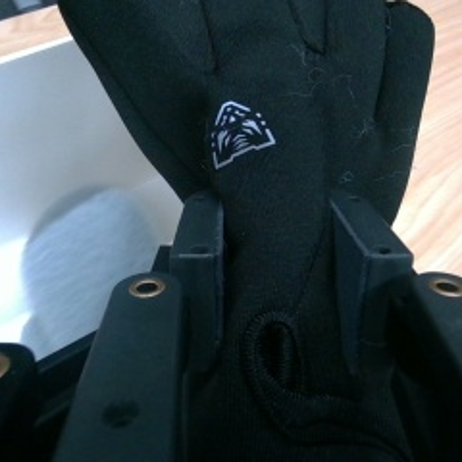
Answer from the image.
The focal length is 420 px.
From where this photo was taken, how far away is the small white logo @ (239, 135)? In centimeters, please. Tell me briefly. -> Approximately 10.4 centimetres.
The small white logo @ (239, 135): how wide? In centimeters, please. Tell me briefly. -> I'd estimate 1.3 centimetres.
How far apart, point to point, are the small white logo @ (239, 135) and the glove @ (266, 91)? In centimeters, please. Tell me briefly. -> Close to 1.5 centimetres.
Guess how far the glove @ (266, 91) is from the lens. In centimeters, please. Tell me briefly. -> Approximately 10.8 centimetres.
